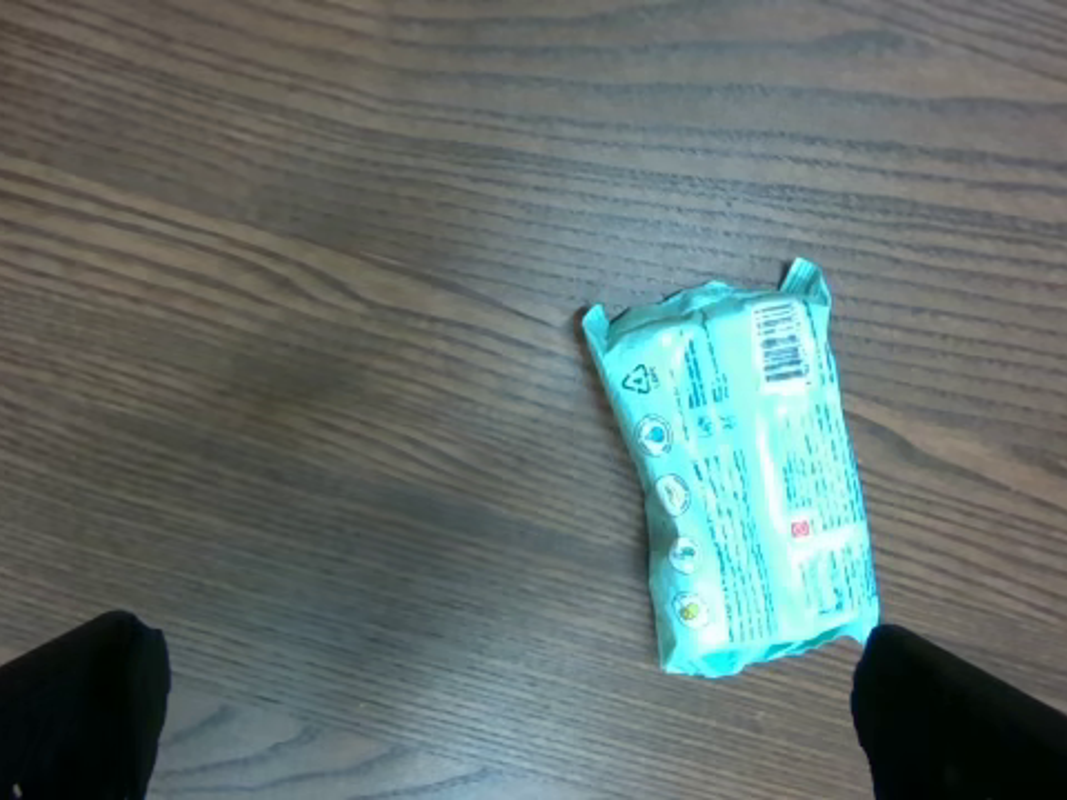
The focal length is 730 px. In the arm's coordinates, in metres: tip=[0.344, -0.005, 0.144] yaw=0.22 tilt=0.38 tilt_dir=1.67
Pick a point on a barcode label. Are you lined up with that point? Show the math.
Barcode label: pixel (781, 345)
Spot straight below the gripper: (479, 464)
Error right in the picture ≈ 0.093 m
Error up in the picture ≈ 0.042 m
Picture right, in the arm's axes = (cos(yaw), sin(yaw)) = (cos(0.22), sin(0.22)) = (0.976, 0.218)
Picture up, in the arm's axes = (-sin(yaw), cos(yaw)) = (-0.218, 0.976)
Move = error right × picture right + error up × picture up = 0.093 × (0.976, 0.218) + 0.042 × (-0.218, 0.976) = (0.082, 0.061) m
New position = tip + move = (0.344, -0.005) + (0.082, 0.061) = (0.426, 0.056) m
Length of the move = √(0.082² + 0.061²) = 0.102 m
Lined up (within 0.02 m)? 0.102 ≥ 0.02, so no
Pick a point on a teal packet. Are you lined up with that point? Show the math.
Teal packet: pixel (716, 367)
Spot straight below the gripper: (479, 464)
Error right in the picture ≈ 0.073 m
Error up in the picture ≈ 0.035 m
Picture right, in the arm's axes = (cos(yaw), sin(yaw)) = (cos(0.22), sin(0.22)) = (0.976, 0.218)
Picture up, in the arm's axes = (-sin(yaw), cos(yaw)) = (-0.218, 0.976)
Move = error right × picture right + error up × picture up = 0.073 × (0.976, 0.218) + 0.035 × (-0.218, 0.976) = (0.064, 0.050) m
New position = tip + move = (0.344, -0.005) + (0.064, 0.050) = (0.408, 0.045) m
Length of the move = √(0.064² + 0.050²) = 0.081 m
Lined up (within 0.02 m)? 0.081 ≥ 0.02, so no
